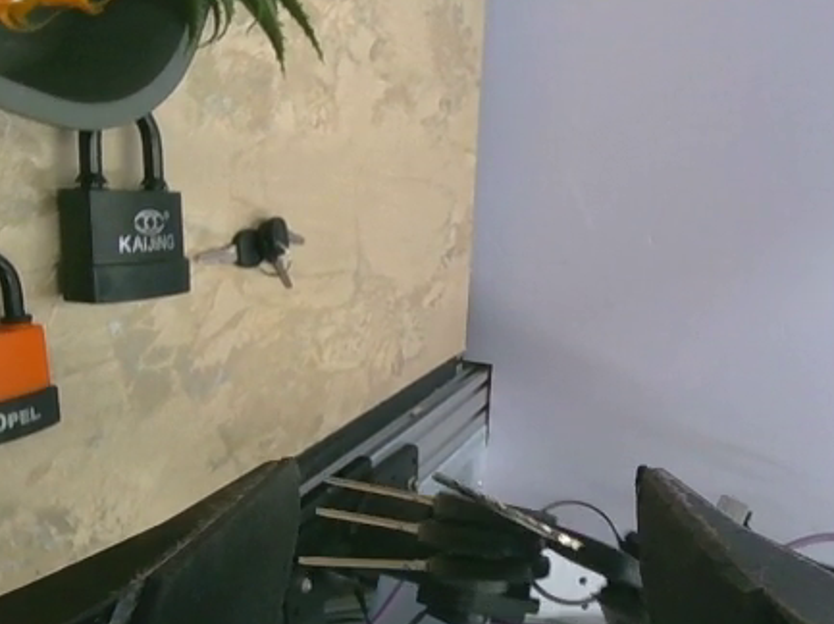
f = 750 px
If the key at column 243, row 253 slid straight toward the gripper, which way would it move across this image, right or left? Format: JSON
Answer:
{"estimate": "right"}
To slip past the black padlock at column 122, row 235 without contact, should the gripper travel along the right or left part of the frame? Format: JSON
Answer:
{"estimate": "right"}
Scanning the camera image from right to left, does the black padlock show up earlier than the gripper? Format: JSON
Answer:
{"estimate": "no"}
